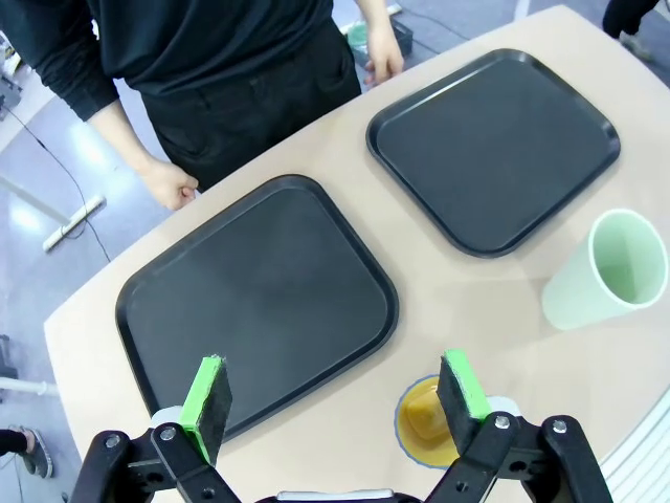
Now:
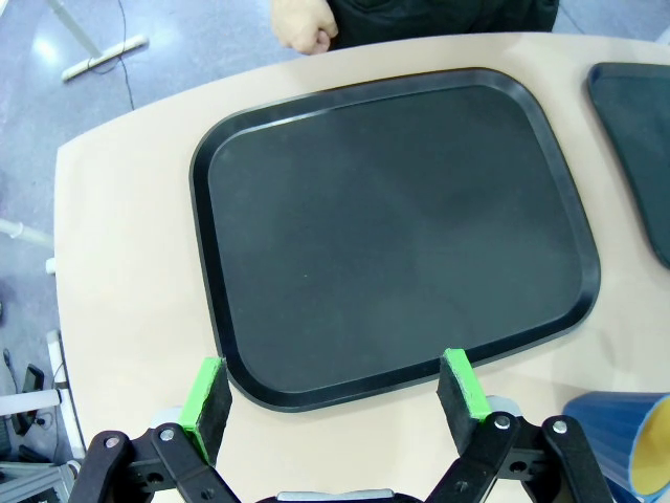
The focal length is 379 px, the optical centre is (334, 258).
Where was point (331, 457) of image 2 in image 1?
[240, 480]
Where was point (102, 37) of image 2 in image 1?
[65, 205]
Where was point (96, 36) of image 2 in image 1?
[60, 205]
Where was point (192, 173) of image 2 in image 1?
[117, 324]
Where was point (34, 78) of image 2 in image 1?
[19, 253]
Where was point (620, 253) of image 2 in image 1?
[426, 269]
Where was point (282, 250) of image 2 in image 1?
[177, 355]
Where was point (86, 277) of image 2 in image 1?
[80, 402]
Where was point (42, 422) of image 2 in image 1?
out of view
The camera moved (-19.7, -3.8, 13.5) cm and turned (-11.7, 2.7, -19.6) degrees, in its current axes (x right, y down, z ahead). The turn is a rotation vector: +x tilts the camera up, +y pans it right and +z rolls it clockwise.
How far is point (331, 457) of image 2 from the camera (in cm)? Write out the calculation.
Same point in image 1: (240, 480)
Lens distortion: too large to triangulate
Depth ≈ 28.4 cm
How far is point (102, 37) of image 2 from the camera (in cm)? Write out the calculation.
Same point in image 1: (65, 205)
Lens distortion: too large to triangulate
Depth ≈ 150.4 cm
